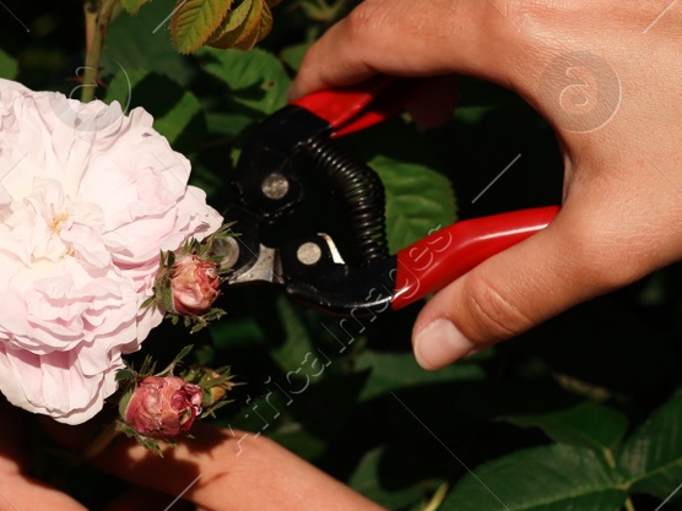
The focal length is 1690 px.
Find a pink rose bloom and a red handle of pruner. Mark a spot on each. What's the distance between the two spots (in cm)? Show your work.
Pink rose bloom: at (53, 242), depth ≈ 36.3 cm
Red handle of pruner: at (461, 251), depth ≈ 40.6 cm
Difference in the image plane ≈ 9.1 cm
Depth difference = 40.6 − 36.3 = 4.3 cm
Total distance = √(difference in the image plane² + depth difference²) = √(9.1² + 4.3²) = 10.1 cm
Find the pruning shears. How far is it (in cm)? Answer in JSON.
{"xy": [357, 204], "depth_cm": 40.0}
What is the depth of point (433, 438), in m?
0.473
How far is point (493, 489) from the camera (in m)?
0.439
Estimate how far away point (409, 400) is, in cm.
46.7
